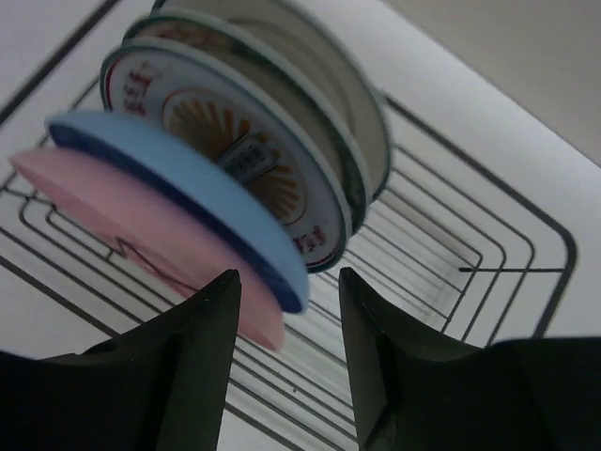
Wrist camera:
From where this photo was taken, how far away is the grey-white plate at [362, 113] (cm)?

Somewhere near 20 centimetres.

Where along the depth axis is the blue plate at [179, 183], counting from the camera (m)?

I'd say 0.16 metres.

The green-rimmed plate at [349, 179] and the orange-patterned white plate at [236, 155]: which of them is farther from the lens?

The orange-patterned white plate.

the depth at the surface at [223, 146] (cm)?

Somewhere near 25 centimetres.

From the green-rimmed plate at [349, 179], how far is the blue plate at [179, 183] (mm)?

Around 96 millimetres, point to point.

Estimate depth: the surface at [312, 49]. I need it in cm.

Its depth is about 19 centimetres.

